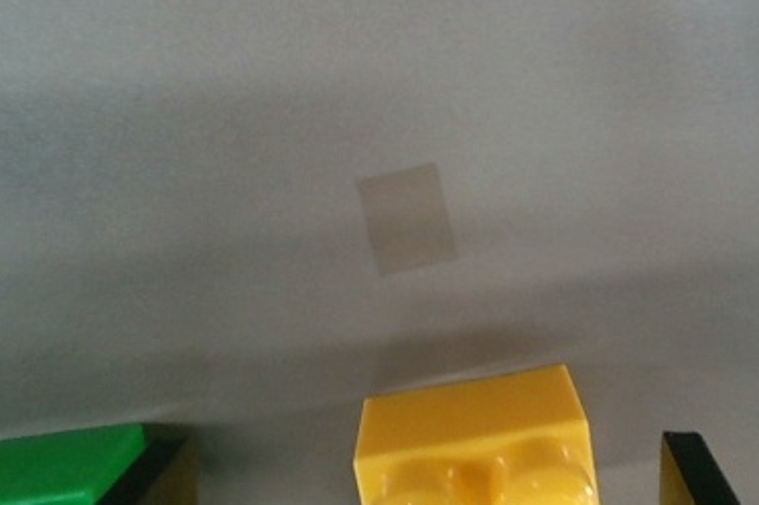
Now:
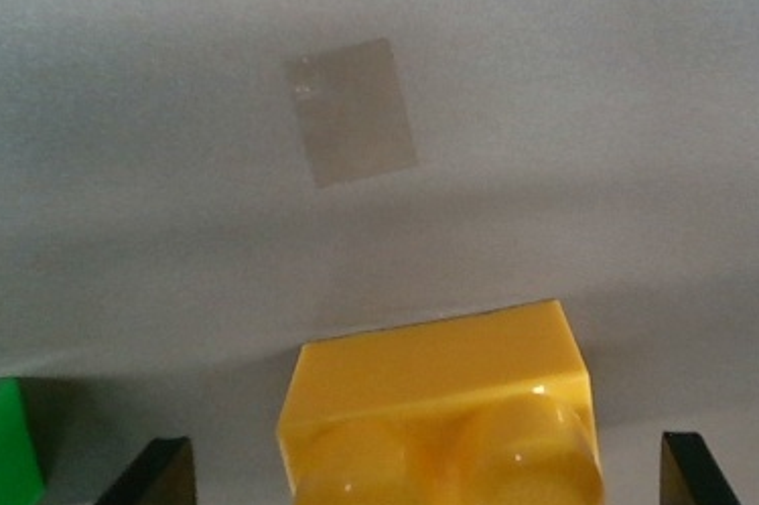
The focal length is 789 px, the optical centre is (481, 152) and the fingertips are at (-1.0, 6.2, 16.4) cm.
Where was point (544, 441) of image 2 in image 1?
[554, 472]
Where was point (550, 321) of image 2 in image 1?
[558, 381]
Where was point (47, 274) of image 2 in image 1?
[169, 341]
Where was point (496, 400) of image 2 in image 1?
[515, 441]
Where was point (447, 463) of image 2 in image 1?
[481, 490]
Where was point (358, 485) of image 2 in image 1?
out of view
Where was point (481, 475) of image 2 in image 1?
[507, 499]
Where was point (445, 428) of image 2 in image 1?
[478, 463]
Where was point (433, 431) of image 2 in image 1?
[469, 465]
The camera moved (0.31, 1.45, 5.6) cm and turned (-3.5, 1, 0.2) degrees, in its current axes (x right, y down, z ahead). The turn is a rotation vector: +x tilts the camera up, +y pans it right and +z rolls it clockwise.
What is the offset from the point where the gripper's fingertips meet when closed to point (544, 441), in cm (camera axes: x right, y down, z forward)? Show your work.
In image 1: (554, 472)
Lens distortion: small
With the camera's turn undone = (554, 472) rotated by (3.5, -1, -0.2) degrees = (540, 417)
Disparity in y = 417 - 441 = -24 px
Pixels from centre = 417 - 152 = 265 px
Depth = (focal length * move down - pixels from centre * move ahead) / disparity = (789 * 1.45 - 265 * 5.6) / (-24) = (1144.05 - 1484) / (-24) = -339.95 / (-24) = 14.2 cm
Right of the camera = (x - centre x) * depth / focal length = (544 - 481) * 14.2 / 789 = 1.1 cm
Down from the camera = (y - centre y) * depth / focal length = (441 - 152) * 14.2 / 789 = 5.2 cm
Offset = (right, down, depth) - fingertips = (1.1, 5.2, 14.2) - (-1.0, 6.2, 16.4) = (2.1, -1.0, -2.2) cm
Between the fingers? maybe
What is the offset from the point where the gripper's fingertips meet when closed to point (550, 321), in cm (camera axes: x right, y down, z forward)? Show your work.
In image 1: (558, 381)
Lens distortion: small
With the camera's turn undone = (558, 381) rotated by (3.5, -1, -0.2) degrees = (544, 329)
Disparity in y = 329 - 321 = 8 px, too small to triangulate
Depth by eye ~ 18.5 cm
Right of the camera = (x - centre x) * depth / focal length = (550 - 481) * 18.5 / 789 = 1.6 cm
Down from the camera = (y - centre y) * depth / focal length = (321 - 152) * 18.5 / 789 = 4.0 cm
Offset = (right, down, depth) - fingertips = (1.6, 4.0, 18.5) - (-1.0, 6.2, 16.4) = (2.6, -2.2, 2.1) cm
Between the fingers? no
